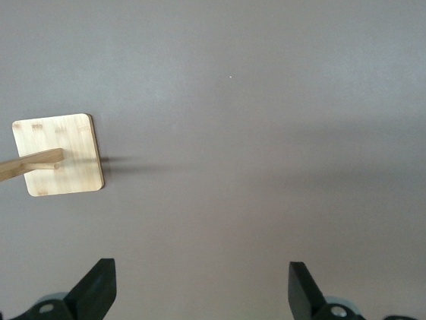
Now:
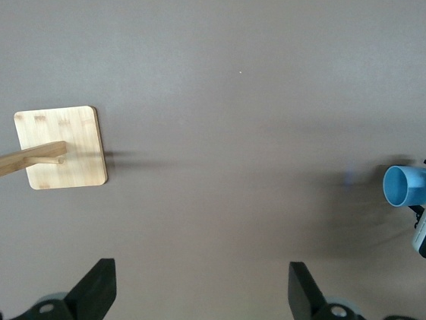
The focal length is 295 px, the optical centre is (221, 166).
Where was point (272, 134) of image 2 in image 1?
[263, 136]
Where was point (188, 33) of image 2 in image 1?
[179, 41]
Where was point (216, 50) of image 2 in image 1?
[207, 56]
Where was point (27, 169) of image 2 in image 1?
[25, 175]
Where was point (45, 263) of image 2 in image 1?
[45, 268]
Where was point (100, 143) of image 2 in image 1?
[96, 149]
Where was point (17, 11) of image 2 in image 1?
[13, 23]
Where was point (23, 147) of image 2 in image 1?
[21, 155]
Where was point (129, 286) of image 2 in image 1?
[128, 290]
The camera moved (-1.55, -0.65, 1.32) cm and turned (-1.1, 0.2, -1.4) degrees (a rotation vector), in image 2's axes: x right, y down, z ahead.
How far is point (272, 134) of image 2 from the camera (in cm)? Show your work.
In image 1: (263, 136)
Lens distortion: small
Without the rotation = (263, 136) rotated by (1.1, -0.2, 1.4) degrees = (263, 131)
Parallax in x = 263 - 272 = -9 px, too small to triangulate
Depth by eye ≈ 58.8 cm
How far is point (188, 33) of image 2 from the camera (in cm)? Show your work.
In image 1: (179, 41)
Lens distortion: small
Without the rotation = (179, 41) rotated by (1.1, -0.2, 1.4) degrees = (181, 33)
Parallax in x = 181 - 188 = -7 px, too small to triangulate
Depth by eye ≈ 54.5 cm
